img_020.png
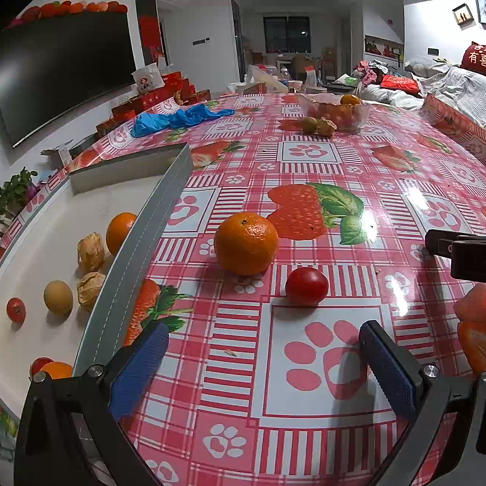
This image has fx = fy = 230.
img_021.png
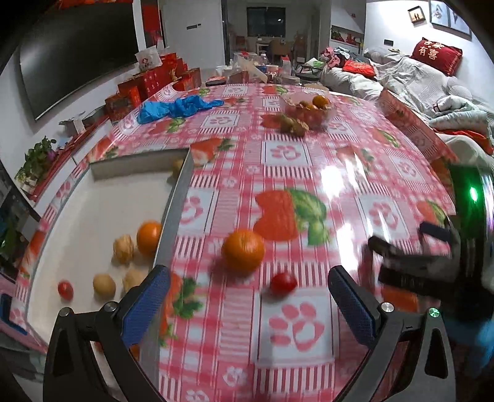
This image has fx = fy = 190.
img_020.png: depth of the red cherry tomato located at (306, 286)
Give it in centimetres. It's 11.9 cm away.
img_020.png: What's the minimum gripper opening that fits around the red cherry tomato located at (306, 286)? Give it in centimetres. My estimate is 2.4 cm.
